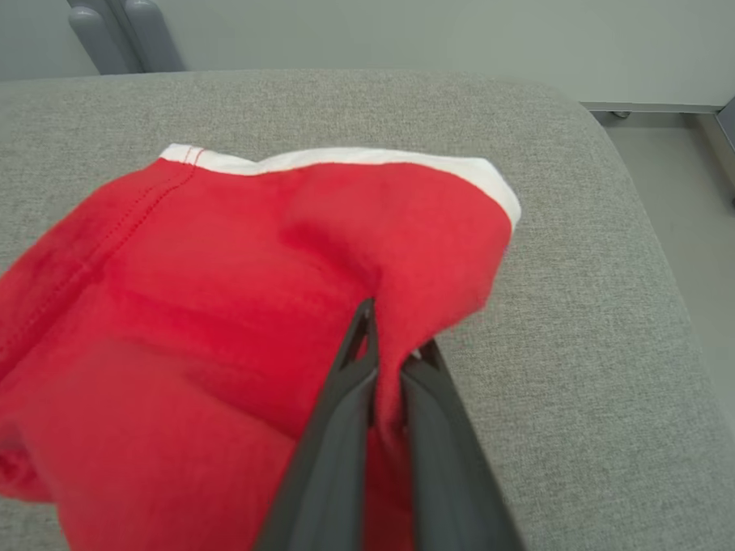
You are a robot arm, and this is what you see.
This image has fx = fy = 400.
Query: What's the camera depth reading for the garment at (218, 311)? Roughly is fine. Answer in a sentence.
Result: The distance from the camera to the garment at (218, 311) is 0.15 m.
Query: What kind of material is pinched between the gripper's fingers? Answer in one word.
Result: Fabric
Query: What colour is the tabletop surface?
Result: The tabletop surface is grey.
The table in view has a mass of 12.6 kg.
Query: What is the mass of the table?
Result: 12.6 kg
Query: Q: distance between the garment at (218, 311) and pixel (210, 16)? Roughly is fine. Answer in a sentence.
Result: The distance of the garment at (218, 311) from pixel (210, 16) is about 0.49 m.
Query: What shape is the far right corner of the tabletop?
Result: The far right corner of the tabletop is rounded.
